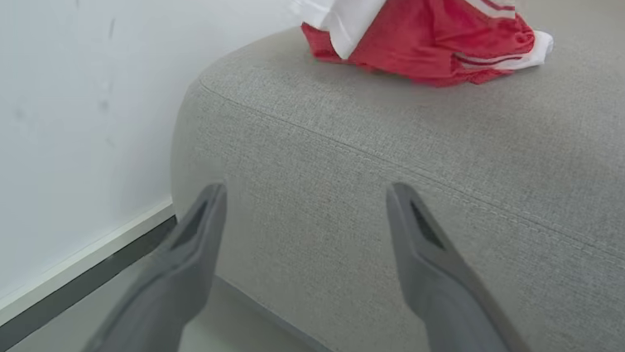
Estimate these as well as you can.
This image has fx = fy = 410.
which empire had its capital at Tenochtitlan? The Aztec Empire had its capital at Tenochtitlan.
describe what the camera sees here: A crumpled red and white cloth, possibly clothing, lies on a grey upholstered piece of furniture next to a white wall, with two grey gripper fingers in the foreground.
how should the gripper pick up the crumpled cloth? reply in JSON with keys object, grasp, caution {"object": "crumpled red and white cloth", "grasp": "pinch a raised fold from above and lift slowly", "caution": "avoid pressing the fingers into or snagging the grey upholstery"}
Camera distance of pixel (x=276, y=200), in centimeters? 36.5cm
Which object lies further away from the lens, pixel (x=7, y=255) or pixel (x=301, y=216)? pixel (x=7, y=255)
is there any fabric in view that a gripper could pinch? Yes, there's a loose piece of fabric at the top of the frame.
Is the seat @ (x=517, y=181) or pixel (x=551, y=33) the nearer one? the seat @ (x=517, y=181)
pixel (x=185, y=154) vs pixel (x=269, y=147), which is further away pixel (x=185, y=154)
